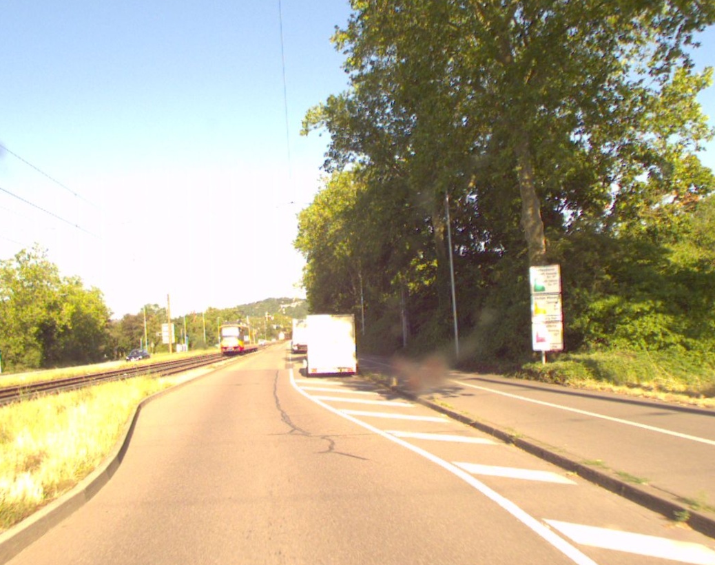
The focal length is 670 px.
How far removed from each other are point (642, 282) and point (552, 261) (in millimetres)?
2709

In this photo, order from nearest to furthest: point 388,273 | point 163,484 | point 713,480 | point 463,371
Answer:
point 713,480 → point 163,484 → point 463,371 → point 388,273

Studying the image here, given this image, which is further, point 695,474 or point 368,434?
point 368,434

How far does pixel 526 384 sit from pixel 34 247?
67619 millimetres

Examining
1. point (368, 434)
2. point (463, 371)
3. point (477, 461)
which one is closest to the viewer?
point (477, 461)

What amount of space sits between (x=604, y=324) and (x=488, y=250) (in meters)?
21.9

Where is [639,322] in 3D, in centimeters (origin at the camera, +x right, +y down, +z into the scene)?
(699, 108, 1815)

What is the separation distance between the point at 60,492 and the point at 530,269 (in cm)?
1852

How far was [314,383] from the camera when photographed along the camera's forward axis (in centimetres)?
2318

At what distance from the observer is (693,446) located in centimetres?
803

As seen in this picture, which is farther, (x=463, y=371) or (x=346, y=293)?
(x=346, y=293)

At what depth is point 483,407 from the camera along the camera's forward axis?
13.1 meters

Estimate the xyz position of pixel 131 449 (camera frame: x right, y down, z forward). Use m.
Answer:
(-3.32, 2.40, 9.21)

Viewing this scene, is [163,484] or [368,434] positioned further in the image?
[368,434]

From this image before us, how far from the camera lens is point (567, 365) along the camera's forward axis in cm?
1723

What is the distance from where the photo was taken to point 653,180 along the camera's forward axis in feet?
90.9

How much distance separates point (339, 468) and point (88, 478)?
2.88 m

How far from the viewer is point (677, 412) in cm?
1090

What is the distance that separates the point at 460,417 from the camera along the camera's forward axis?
41.2 ft

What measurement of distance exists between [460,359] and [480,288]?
29.8 ft

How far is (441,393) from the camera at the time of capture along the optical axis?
640 inches

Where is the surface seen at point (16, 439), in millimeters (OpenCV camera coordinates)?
(-4407, 1982, 7948)

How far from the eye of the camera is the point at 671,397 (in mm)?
12775
